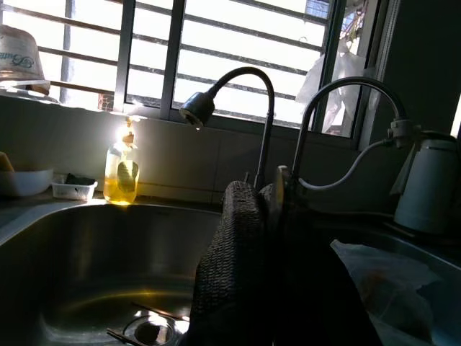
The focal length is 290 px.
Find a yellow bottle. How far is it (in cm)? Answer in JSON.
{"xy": [122, 169], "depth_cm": 62.2}
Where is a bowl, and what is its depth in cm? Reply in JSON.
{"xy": [16, 184], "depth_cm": 55.3}
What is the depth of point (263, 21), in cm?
81.7
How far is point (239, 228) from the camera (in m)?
0.069
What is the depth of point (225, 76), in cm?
50.9
